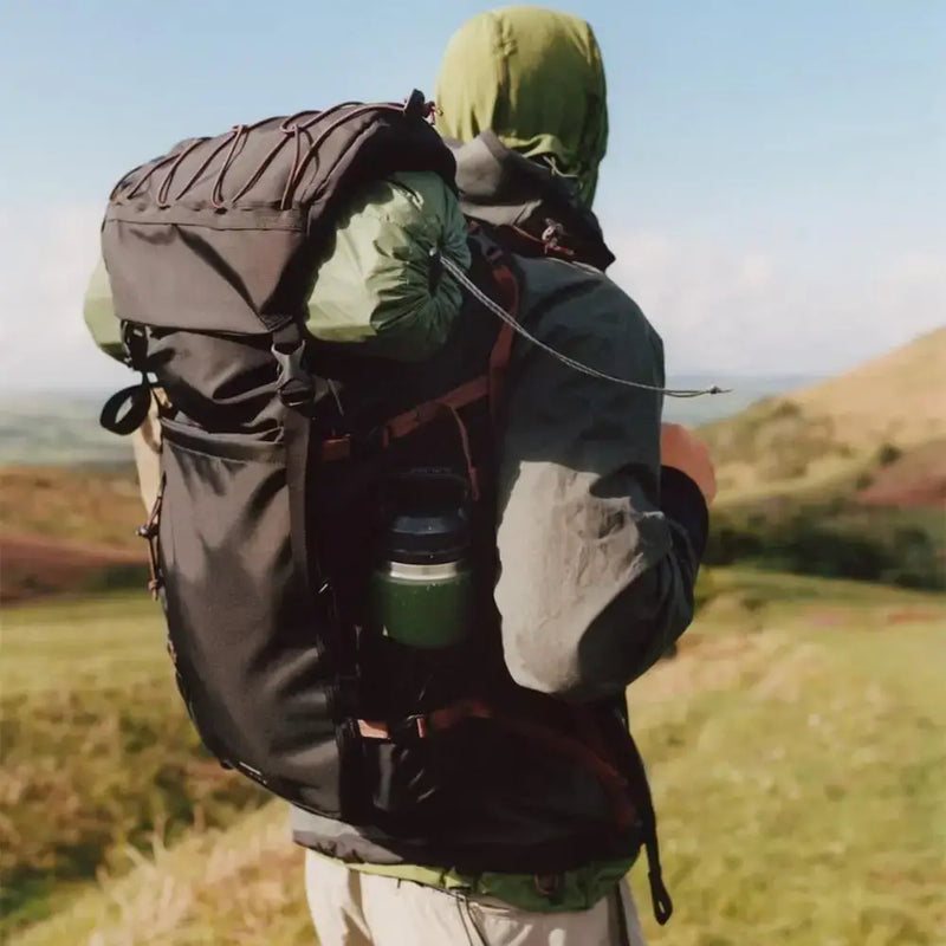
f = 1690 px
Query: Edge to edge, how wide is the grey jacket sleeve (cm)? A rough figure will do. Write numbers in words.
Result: Nineteen centimetres
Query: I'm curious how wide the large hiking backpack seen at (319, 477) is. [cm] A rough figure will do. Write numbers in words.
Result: Thirty-five centimetres
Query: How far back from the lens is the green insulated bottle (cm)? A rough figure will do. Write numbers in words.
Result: One hundred fifty-four centimetres
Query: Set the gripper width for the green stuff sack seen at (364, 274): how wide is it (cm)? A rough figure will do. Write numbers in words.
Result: Fourteen centimetres
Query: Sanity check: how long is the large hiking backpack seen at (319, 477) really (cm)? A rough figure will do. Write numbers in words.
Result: Seventy-two centimetres
